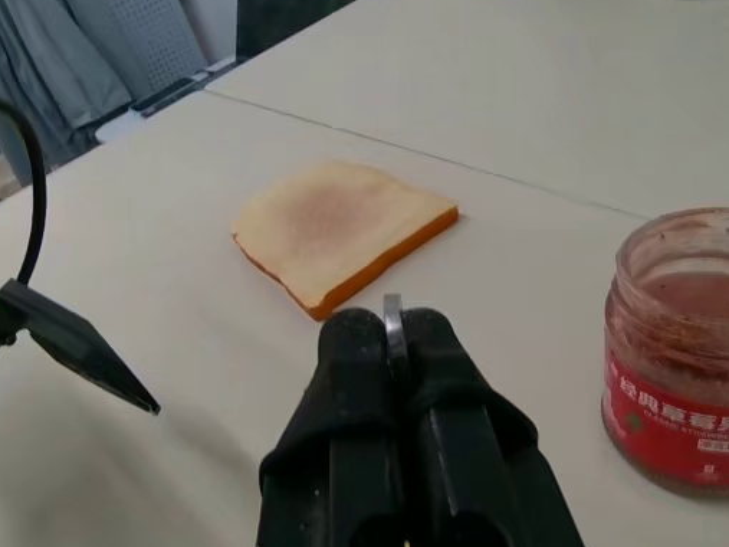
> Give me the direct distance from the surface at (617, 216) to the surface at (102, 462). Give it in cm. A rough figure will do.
30 cm
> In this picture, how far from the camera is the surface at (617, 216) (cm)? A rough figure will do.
32 cm
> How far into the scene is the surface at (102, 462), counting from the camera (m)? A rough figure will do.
0.27 m
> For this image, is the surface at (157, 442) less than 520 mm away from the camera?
yes
